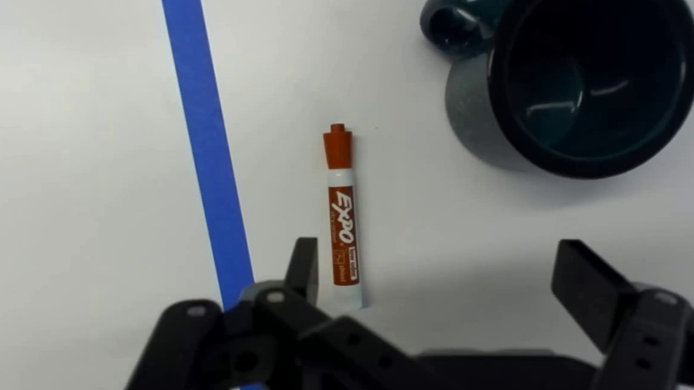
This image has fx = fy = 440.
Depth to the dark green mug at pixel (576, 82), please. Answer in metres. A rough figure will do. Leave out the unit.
0.28

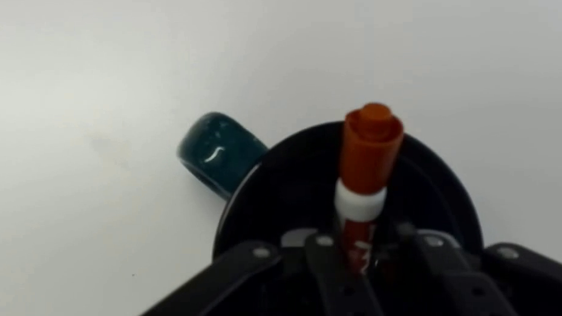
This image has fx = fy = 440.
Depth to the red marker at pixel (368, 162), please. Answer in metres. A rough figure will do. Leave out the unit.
0.13

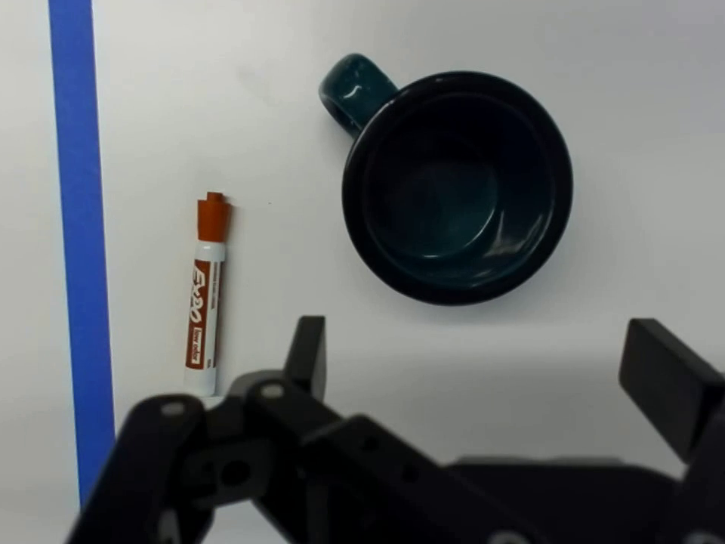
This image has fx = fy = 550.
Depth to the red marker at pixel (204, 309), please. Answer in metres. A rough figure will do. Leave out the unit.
0.32

